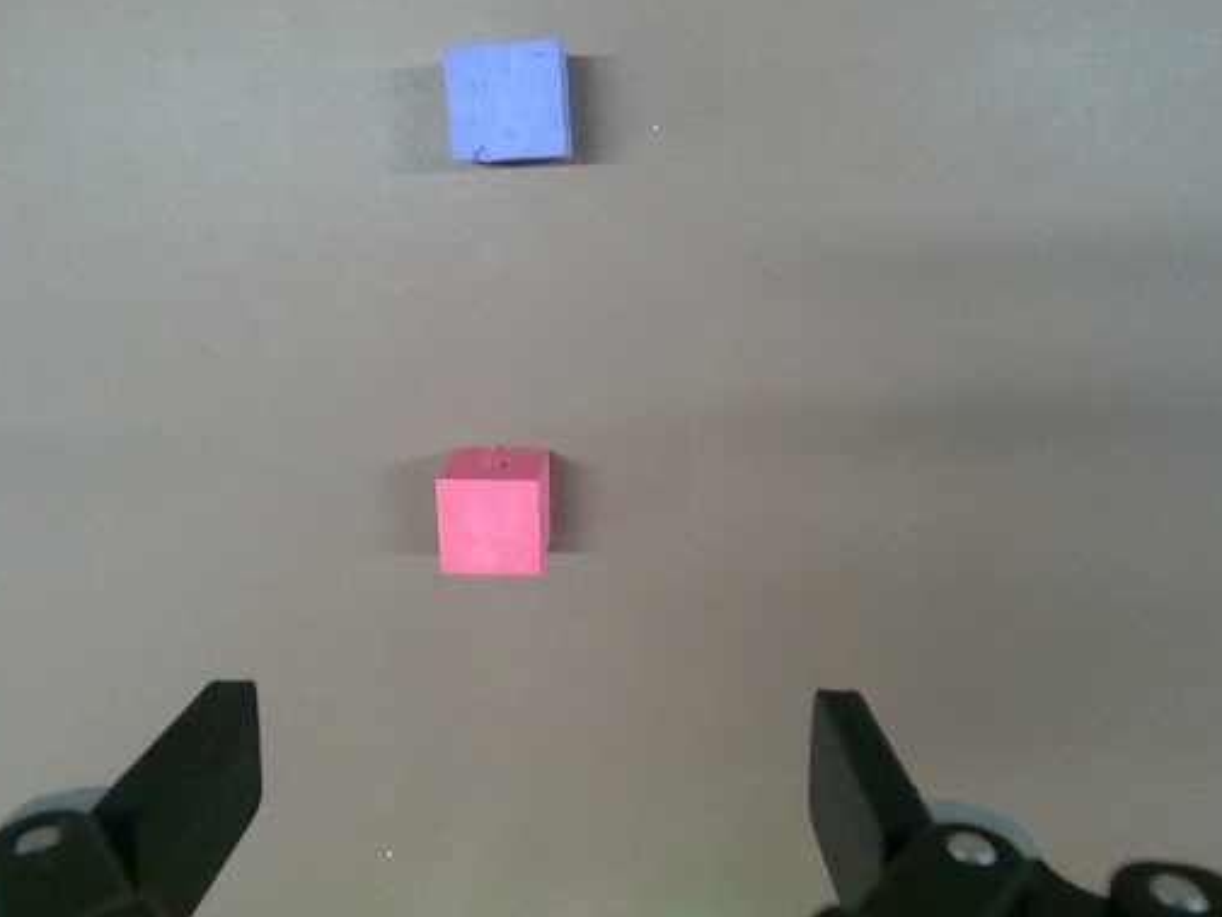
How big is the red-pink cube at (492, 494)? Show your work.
Actual span ≈ 7.7 cm
Opposite edges: (492, 448), (492, 574)
Span in pixels = 574 - 448 = 126 px
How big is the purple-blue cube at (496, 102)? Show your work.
Actual span ≈ 6.3 cm
Opposite edges: (447, 106), (568, 97)
Span in pixels = sqrt((568 - 447)^2 + (106 - 97)^2) = 121 px
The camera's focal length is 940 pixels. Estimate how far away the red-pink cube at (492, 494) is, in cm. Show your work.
Depth = focal length * actual span / span in pixels = 940 * 7.7 / 126 = 57.4 cm
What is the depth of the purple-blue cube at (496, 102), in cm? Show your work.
Depth = focal length * actual span / span in pixels = 940 * 6.3 / 121 = 48.9 cm
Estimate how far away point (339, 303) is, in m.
0.578
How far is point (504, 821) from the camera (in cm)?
65.7
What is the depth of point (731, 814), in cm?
64.8
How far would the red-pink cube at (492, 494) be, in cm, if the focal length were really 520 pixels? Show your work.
Depth = focal length * actual span / span in pixels = 520 * 7.7 / 126 = 31.8 cm
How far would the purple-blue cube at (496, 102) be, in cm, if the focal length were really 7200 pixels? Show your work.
Depth = focal length * actual span / span in pixels = 7200 * 6.3 / 121 = 374.9 cm
